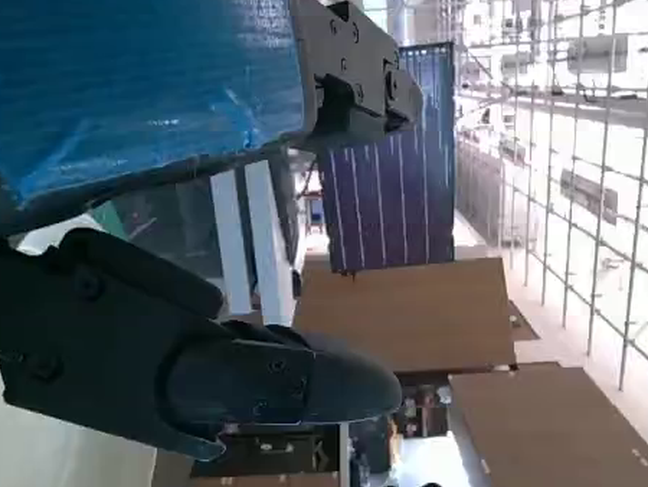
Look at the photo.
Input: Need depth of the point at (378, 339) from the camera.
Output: 357cm
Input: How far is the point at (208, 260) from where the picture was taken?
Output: 162cm
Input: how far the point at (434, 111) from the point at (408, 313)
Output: 234cm
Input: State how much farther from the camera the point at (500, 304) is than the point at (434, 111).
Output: 228cm
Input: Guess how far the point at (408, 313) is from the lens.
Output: 365cm
